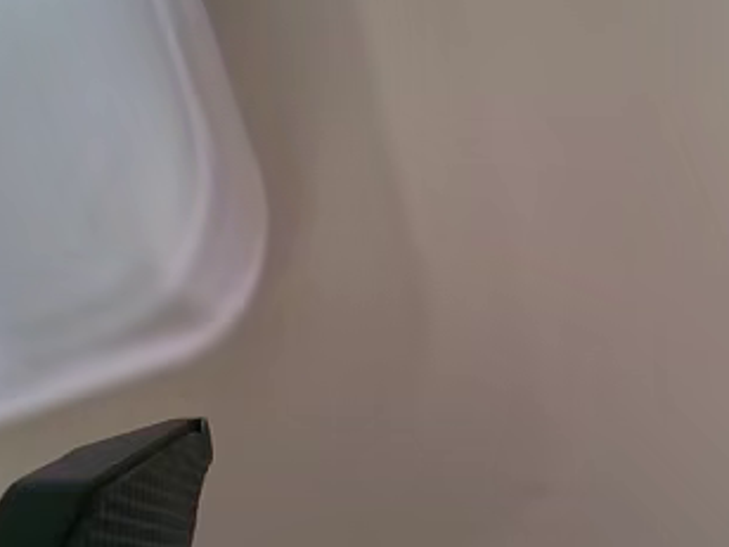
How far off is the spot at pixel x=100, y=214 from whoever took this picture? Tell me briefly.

141 mm.

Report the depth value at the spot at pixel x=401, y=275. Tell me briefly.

138 mm.

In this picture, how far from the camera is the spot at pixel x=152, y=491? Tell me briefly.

Somewhere near 86 mm.

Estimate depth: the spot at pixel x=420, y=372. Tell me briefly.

Looks like 132 mm.

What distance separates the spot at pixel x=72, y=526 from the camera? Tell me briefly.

70 mm from the camera.

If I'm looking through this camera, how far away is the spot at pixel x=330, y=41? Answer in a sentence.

It's roughly 151 mm from the lens.

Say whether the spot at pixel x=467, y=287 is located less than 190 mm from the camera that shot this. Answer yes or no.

yes

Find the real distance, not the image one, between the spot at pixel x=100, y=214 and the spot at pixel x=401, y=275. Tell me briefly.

Estimated: 44 mm.

